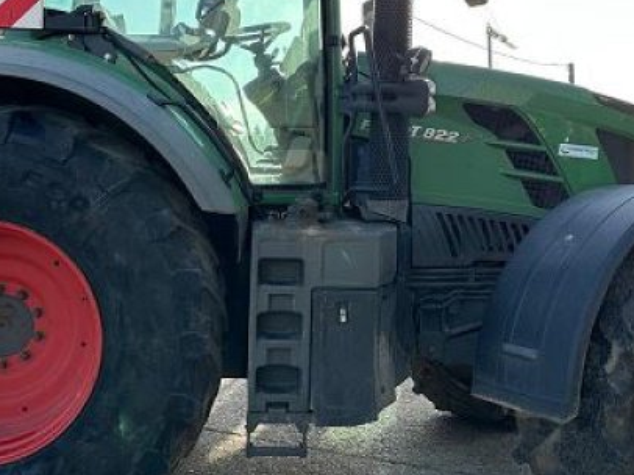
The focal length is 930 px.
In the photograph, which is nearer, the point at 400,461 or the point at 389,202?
the point at 389,202

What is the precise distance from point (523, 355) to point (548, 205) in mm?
999

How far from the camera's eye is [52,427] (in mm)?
3092

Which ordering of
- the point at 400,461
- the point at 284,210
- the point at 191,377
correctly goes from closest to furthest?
the point at 191,377 → the point at 284,210 → the point at 400,461

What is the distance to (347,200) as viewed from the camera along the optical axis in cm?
364

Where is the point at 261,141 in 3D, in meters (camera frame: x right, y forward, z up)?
(-0.21, 3.52, 0.37)

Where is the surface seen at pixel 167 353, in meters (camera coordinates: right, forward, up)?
(-0.47, 2.96, -0.36)

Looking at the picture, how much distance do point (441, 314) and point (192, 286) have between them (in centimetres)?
116

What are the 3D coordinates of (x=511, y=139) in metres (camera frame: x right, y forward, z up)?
(0.81, 3.89, 0.41)

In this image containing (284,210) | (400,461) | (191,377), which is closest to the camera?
(191,377)

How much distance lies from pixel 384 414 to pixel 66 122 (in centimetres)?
281

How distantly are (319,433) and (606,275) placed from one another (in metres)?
2.13

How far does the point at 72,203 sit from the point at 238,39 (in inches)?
37.8

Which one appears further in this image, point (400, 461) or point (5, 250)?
point (400, 461)

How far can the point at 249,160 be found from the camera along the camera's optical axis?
3507 mm

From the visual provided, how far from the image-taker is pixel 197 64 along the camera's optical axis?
11.3 feet

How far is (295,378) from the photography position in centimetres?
312

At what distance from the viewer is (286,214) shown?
3370 millimetres

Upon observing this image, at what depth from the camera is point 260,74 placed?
3.51 meters

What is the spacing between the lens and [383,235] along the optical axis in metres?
3.28

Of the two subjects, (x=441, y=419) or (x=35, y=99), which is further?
(x=441, y=419)

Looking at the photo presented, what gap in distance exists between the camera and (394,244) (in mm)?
3449

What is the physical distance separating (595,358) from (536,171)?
1069mm
